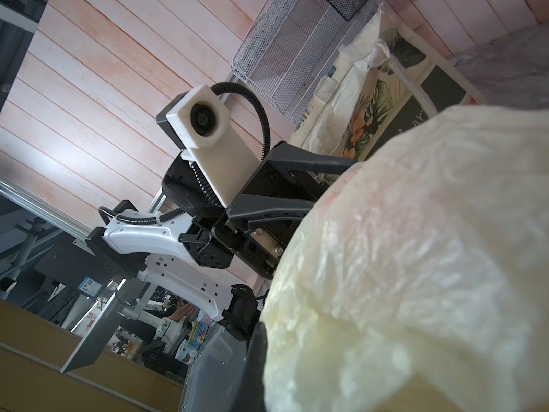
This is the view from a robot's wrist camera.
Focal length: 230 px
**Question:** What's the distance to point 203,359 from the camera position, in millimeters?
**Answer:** 851

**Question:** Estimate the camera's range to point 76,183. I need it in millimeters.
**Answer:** 730

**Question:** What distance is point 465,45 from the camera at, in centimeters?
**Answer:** 56

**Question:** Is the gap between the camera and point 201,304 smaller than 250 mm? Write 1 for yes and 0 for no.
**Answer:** 0

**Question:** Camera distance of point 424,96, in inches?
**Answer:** 13

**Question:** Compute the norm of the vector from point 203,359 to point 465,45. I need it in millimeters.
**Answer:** 1185

